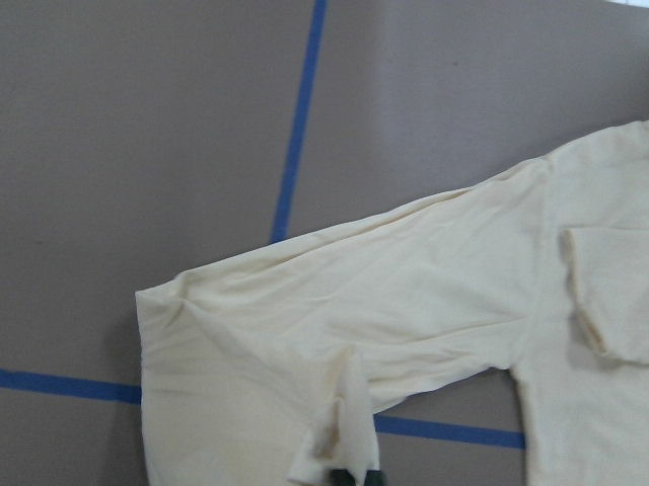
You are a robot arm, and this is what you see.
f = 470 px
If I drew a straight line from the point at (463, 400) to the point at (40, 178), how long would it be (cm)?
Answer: Close to 30.5 cm.
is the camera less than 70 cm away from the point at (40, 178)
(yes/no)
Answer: Yes
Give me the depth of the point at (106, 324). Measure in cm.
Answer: Roughly 27.7 cm.
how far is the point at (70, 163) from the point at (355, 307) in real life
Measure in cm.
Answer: Just about 20.5 cm.
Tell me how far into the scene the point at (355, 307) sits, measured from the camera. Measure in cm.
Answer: The depth is 30.7 cm.
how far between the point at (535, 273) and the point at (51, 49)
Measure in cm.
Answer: Around 37.6 cm, point to point.
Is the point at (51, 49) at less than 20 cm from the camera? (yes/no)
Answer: No
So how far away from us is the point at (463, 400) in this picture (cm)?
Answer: Roughly 30.7 cm.
